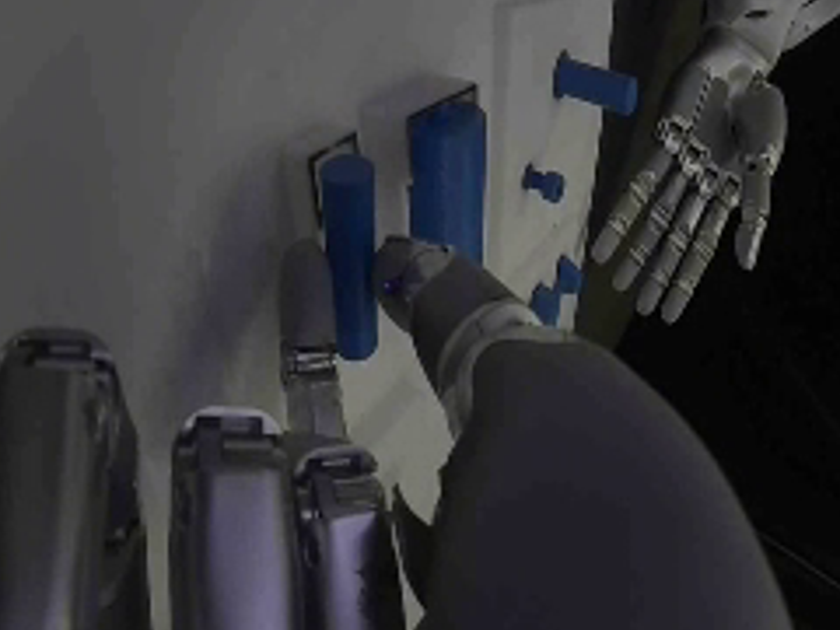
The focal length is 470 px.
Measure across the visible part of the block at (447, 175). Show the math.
Actual size ~ 2.6 cm
Edge pixels: (411, 175), (484, 175)
Size in pixels = 484 - 411 = 73 px
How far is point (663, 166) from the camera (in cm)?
31.7
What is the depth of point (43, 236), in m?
0.090
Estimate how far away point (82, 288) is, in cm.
10.3
